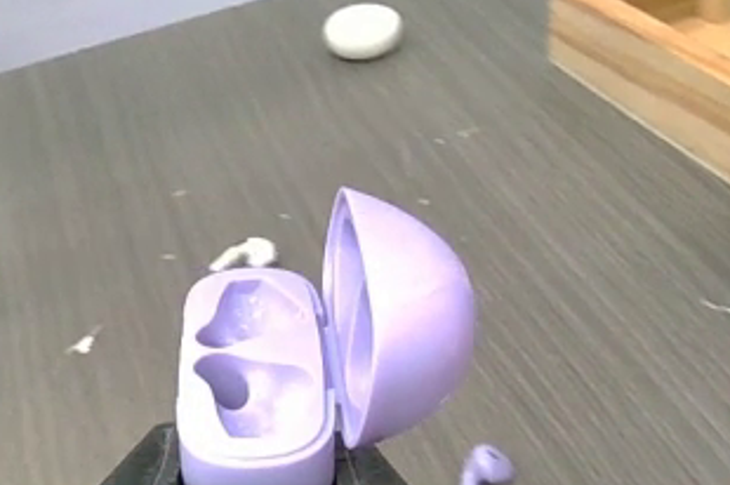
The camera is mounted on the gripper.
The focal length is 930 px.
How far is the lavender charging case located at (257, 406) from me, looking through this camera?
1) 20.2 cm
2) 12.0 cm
2
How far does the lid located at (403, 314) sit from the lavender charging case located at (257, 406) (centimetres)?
2.3 cm
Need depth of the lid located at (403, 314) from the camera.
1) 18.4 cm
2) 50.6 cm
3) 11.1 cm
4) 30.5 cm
3
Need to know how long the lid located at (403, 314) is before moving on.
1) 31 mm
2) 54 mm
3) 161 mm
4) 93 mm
1
